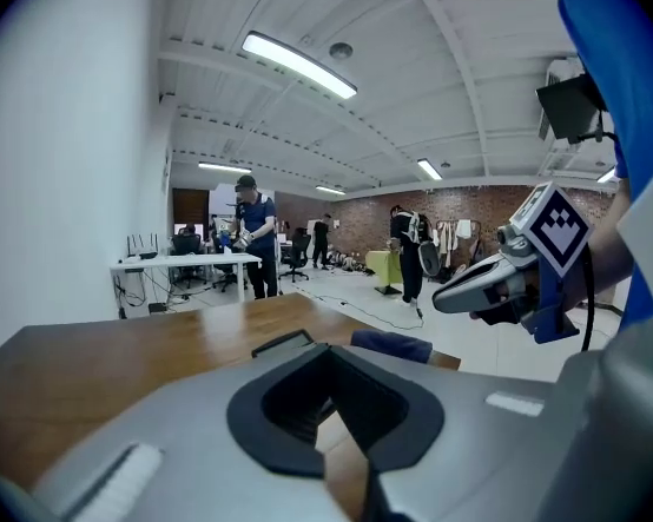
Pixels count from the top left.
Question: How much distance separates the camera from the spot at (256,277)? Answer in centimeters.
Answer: 191.3 cm

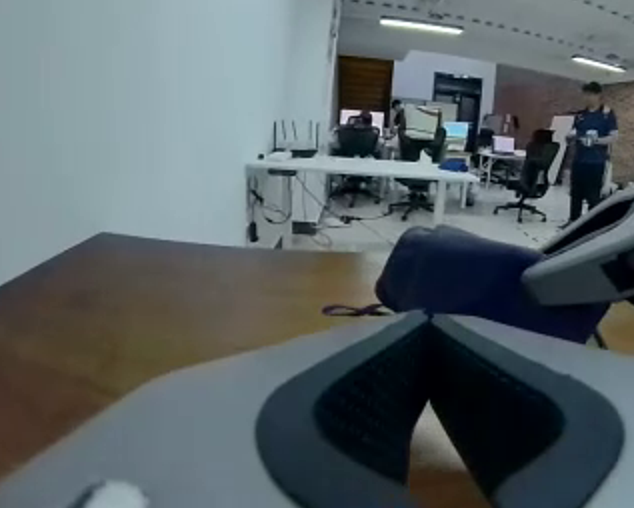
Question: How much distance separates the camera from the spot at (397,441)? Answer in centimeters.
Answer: 10.1 cm

